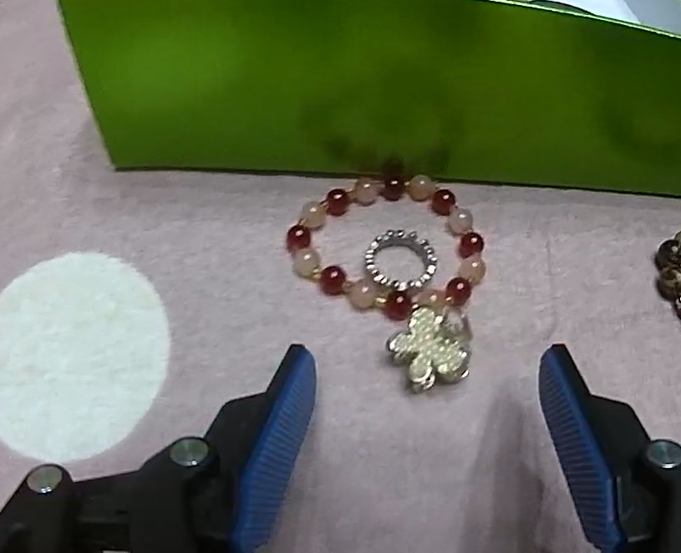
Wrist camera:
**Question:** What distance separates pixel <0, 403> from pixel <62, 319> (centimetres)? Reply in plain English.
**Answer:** roughly 3.5 cm

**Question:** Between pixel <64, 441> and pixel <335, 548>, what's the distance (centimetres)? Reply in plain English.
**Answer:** Around 7.9 cm.

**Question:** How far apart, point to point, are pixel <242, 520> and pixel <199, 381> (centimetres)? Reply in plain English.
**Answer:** Close to 7.0 cm.

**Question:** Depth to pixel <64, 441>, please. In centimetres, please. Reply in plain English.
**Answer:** 12.5 cm from the camera.

